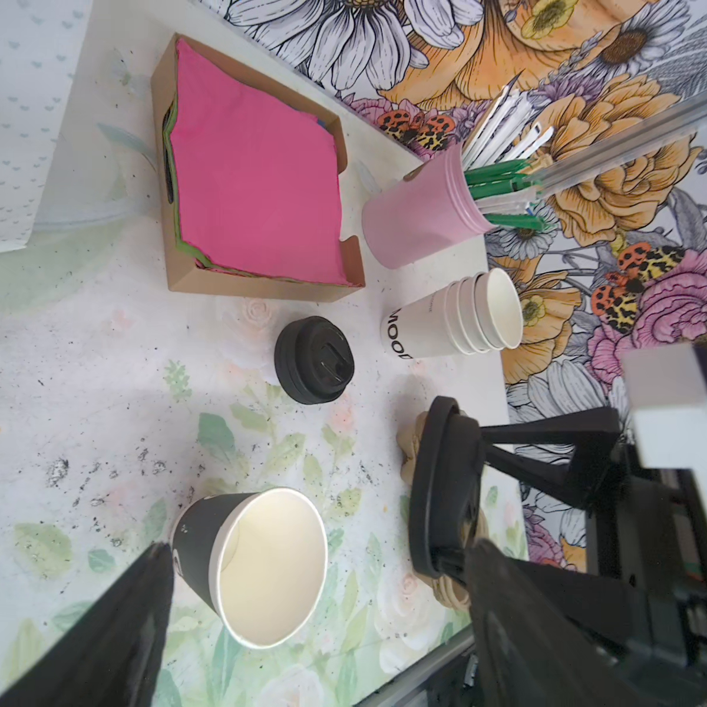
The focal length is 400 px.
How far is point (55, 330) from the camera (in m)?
0.29
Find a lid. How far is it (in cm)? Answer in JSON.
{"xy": [311, 349], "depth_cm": 40.3}
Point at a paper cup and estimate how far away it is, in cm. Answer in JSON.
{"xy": [496, 293], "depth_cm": 44.0}
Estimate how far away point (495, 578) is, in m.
0.08
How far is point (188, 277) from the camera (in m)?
0.33
